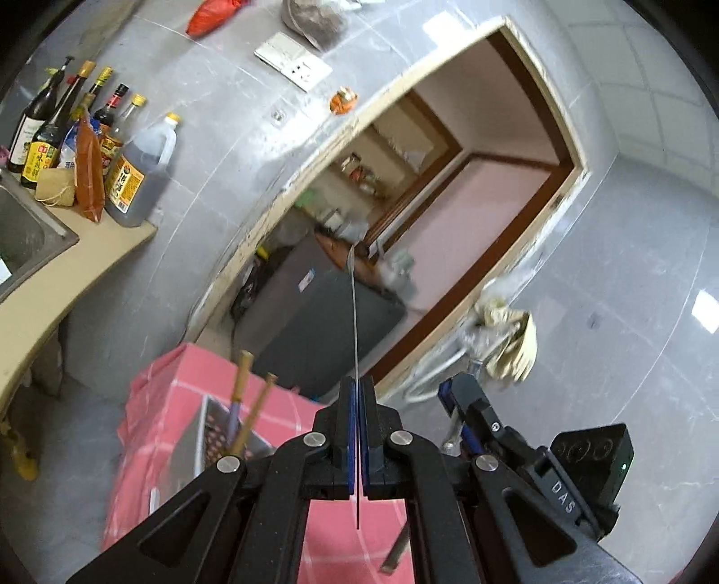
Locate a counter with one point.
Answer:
(54, 279)

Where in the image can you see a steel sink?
(23, 229)

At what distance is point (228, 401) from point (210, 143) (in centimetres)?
53.6

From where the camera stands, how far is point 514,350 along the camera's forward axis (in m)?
0.776

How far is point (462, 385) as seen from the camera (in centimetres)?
14.7

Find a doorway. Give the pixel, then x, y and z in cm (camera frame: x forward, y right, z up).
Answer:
(450, 202), at (162.3, 61.6, 71.4)

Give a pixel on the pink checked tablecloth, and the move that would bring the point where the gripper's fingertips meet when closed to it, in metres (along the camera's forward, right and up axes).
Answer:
[148, 431], offset (0.114, -0.250, -0.110)

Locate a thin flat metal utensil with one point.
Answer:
[354, 315]

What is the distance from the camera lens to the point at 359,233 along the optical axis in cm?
190.1

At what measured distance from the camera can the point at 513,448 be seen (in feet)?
0.371

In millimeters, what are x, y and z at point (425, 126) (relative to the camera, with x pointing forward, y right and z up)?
(1689, 532, 1402)

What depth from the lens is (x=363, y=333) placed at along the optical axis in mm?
1356

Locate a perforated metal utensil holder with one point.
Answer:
[220, 440]

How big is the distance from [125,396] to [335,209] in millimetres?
1723

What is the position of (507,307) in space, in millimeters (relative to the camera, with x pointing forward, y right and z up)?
(864, 532, 19)

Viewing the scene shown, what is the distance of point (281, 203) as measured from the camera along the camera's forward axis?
1.997 ft

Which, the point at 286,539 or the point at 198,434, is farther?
the point at 198,434

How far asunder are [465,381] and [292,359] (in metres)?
1.213

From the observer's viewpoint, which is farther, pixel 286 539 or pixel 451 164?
pixel 451 164

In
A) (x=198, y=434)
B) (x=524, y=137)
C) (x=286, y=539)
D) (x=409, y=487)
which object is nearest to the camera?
(x=286, y=539)

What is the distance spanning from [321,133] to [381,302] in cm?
86.8

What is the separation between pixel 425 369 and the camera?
1.005m

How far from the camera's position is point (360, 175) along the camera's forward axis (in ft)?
5.983
